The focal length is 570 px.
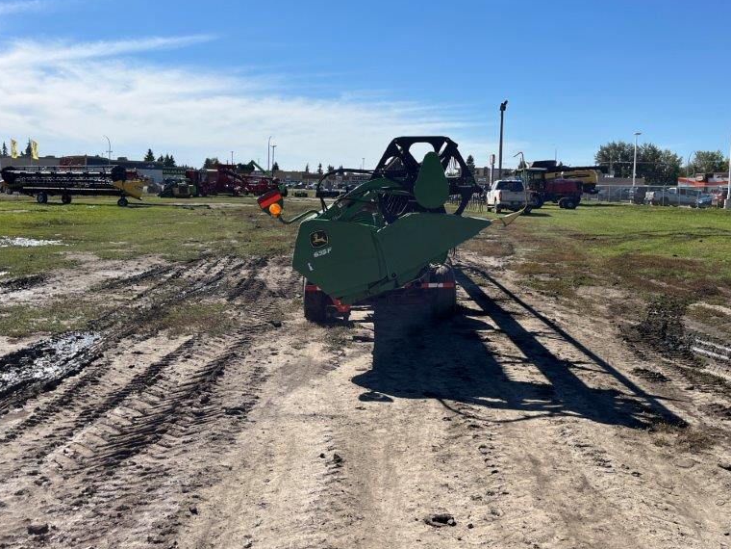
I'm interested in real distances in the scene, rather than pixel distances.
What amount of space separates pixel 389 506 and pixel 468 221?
4.21 metres

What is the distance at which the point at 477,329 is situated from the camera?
355 inches

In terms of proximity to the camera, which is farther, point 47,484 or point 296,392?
point 296,392

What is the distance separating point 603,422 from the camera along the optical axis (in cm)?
546

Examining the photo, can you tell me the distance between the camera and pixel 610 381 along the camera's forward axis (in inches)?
261

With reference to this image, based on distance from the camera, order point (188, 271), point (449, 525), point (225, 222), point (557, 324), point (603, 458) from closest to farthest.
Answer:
point (449, 525) < point (603, 458) < point (557, 324) < point (188, 271) < point (225, 222)

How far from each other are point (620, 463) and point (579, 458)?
320mm

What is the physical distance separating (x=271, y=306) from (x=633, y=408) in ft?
21.8

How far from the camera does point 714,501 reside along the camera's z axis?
4.08 metres

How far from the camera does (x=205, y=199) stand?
182 feet

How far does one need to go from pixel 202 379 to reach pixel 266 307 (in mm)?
3895

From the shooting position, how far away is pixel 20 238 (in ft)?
65.1

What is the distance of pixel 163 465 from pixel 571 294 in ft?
31.0

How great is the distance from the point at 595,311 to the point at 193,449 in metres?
7.87

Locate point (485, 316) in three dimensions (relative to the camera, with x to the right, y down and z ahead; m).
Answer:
(2.10, 0.72, 9.98)

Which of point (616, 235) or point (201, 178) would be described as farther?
point (201, 178)

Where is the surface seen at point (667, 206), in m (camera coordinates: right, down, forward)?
(26.32, -5.89, 48.44)

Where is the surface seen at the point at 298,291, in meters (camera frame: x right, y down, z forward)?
(-1.38, 0.34, 12.12)

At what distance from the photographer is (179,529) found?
3848mm

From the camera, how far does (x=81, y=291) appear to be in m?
11.8

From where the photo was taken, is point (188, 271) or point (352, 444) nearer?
point (352, 444)

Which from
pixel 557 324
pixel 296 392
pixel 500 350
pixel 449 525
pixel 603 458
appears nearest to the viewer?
pixel 449 525

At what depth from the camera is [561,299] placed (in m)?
11.5
